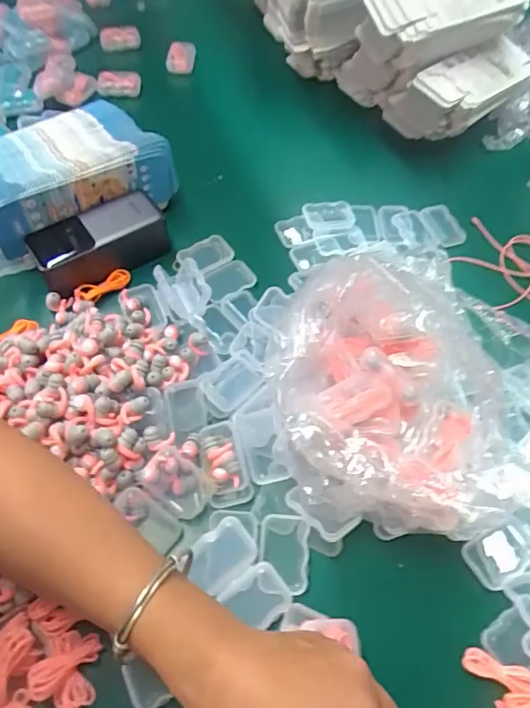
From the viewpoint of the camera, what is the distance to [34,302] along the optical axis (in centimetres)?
51.8

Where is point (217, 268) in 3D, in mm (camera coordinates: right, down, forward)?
(-50, -89, 513)

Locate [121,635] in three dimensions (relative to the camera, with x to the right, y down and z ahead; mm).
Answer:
(-71, 139, 242)

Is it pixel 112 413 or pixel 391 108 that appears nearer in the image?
pixel 112 413

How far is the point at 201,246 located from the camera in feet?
1.75

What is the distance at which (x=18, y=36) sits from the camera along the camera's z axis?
728 mm

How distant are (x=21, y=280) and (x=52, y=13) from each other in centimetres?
50.3

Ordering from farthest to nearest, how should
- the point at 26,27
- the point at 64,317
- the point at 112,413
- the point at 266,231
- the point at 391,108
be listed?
the point at 266,231 → the point at 26,27 → the point at 391,108 → the point at 64,317 → the point at 112,413

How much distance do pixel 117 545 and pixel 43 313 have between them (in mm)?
338

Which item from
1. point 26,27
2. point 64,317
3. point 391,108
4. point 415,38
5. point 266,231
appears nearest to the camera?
point 64,317

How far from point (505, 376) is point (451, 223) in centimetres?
21.6

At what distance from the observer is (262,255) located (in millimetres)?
1066

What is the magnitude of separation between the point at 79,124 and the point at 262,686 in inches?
22.49

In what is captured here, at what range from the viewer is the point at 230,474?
0.39 m

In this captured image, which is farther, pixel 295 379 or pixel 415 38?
pixel 415 38

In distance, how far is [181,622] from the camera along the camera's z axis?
0.25 m

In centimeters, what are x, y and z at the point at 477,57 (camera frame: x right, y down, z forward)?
(26.3, -36.6, 60.5)

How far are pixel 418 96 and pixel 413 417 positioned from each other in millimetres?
424

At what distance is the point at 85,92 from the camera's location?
67.3 centimetres

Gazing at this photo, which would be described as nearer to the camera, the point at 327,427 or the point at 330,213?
the point at 327,427

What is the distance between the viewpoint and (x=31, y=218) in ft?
1.55

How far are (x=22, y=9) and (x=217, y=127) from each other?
34.0cm

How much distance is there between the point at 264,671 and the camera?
242mm
